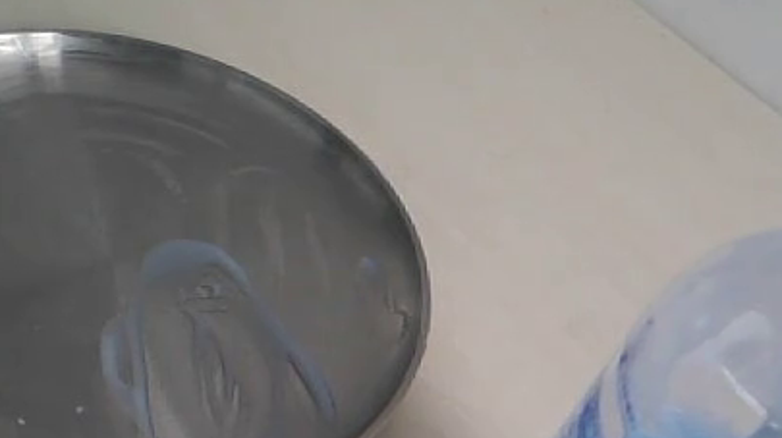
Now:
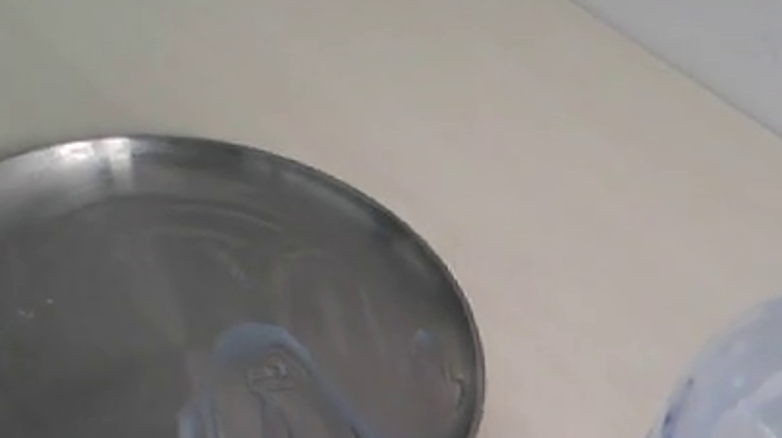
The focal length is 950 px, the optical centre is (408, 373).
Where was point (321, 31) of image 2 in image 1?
out of view
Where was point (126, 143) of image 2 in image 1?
[57, 39]
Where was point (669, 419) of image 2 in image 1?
[624, 358]
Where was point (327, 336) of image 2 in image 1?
[266, 258]
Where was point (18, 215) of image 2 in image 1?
out of view
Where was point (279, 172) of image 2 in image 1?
[221, 80]
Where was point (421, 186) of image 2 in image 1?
[373, 107]
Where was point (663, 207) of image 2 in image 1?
[619, 147]
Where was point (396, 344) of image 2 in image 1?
[339, 271]
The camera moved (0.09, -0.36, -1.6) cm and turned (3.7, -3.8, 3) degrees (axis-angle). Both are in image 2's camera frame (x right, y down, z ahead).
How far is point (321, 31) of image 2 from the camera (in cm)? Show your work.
Same point in image 1: out of view, so can't triangulate
Depth ≈ 58.8 cm
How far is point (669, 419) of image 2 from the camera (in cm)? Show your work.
Same point in image 1: (624, 358)
Lens distortion: small
Corrected for the turn = (624, 358) rotated by (-3.7, 3.8, -3) degrees = (692, 406)
Disparity in x = 692 - 669 = 23 px
Pixels from centre = 692 - 408 = 284 px
Depth = (focal length * move right - pixels from centre * move ahead) / disparity = (950 * 0.09 - 284 * (-1.6)) / 23 = (85.5 - (-454.4)) / 23 = 539.9 / 23 = 23.5 cm
